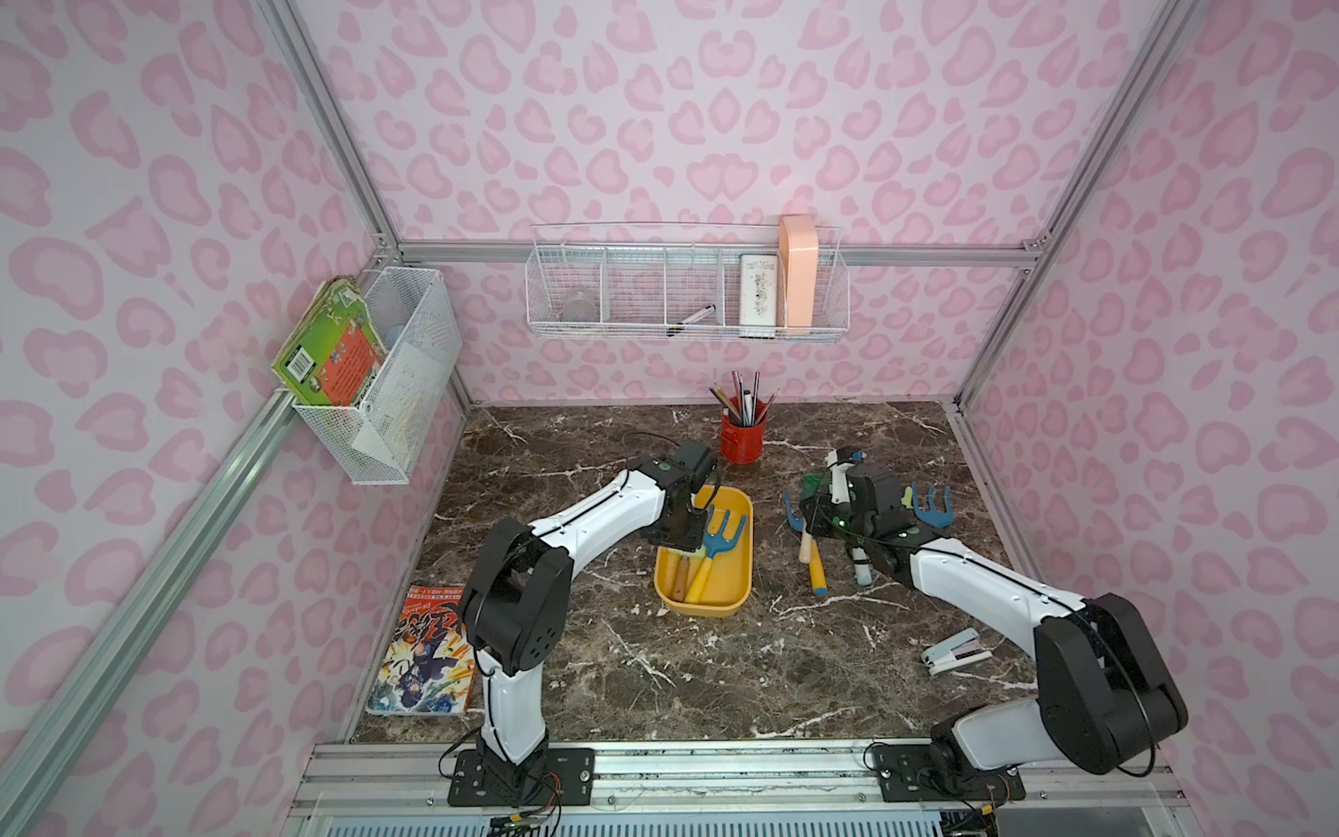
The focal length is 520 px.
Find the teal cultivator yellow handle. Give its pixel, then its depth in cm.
(933, 515), 103.7 cm
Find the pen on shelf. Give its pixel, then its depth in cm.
(708, 310), 100.7 cm
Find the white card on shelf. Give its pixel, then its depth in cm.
(759, 274), 93.7 cm
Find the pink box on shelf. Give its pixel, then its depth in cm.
(798, 231), 83.6 cm
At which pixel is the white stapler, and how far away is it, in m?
(965, 649), 0.847 m
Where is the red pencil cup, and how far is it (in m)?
(741, 434), 1.071 m
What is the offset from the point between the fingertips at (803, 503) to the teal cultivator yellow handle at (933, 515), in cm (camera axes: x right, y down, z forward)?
28.5, 3.9, 12.5
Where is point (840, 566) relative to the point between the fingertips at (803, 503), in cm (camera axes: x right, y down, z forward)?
7.7, 12.2, 4.8
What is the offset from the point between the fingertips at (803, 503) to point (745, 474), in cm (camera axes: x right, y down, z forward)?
-8.0, -3.9, 18.9
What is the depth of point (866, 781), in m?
0.747
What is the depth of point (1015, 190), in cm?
90.3
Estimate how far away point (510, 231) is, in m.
0.956
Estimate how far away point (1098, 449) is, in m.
0.896
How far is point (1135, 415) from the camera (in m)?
0.817
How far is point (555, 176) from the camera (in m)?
0.887
